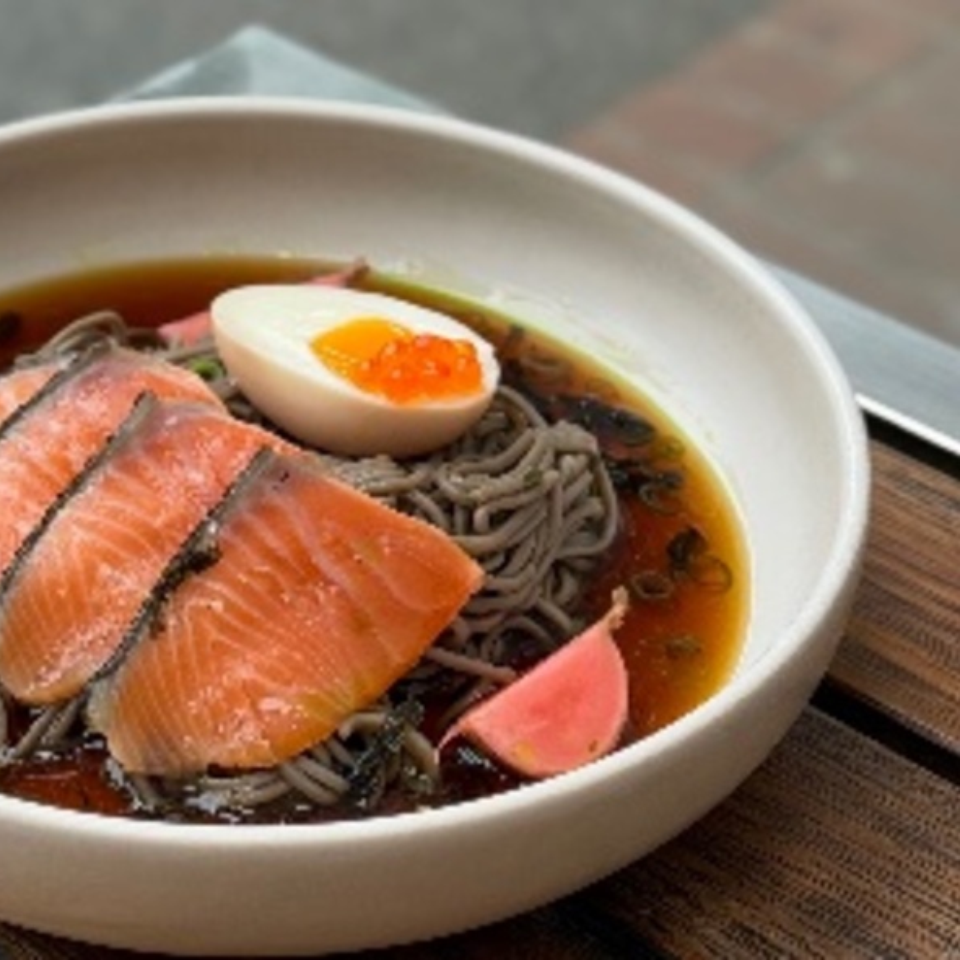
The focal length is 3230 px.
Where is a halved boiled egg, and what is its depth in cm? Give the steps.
Location: (353, 366)
Edges: (213, 327), (490, 399)
Size in pixels = √((490 − 213)² + (399 − 327)²) = 286 px
True size ≈ 5.3 cm
Depth = focal length × true size / size in pixels = 3230 × 5.3 / 286 = 59.9 cm
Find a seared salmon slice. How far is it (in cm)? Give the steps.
Location: (279, 624)
Edges: (109, 747), (422, 523)
Size in pixels = √((422 − 109)² + (747 − 523)²) = 385 px
True size ≈ 6.5 cm
Depth = focal length × true size / size in pixels = 3230 × 6.5 / 385 = 54.5 cm
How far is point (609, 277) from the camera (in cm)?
65.2
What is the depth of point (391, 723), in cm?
54.6
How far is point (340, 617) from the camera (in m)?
0.546
